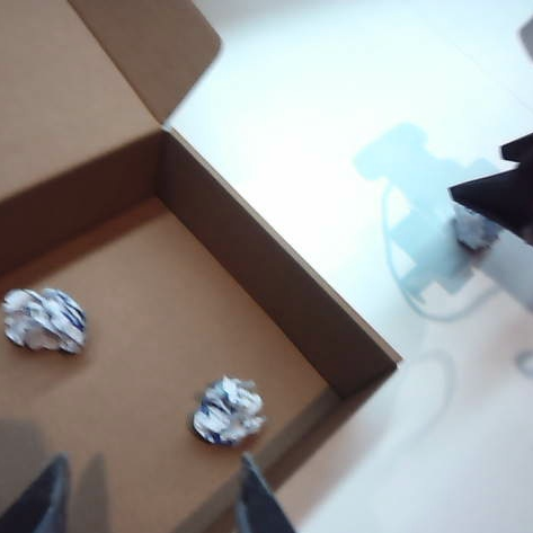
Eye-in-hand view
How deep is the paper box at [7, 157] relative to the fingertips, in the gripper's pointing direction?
202 mm ahead.
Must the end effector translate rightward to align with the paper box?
Nope
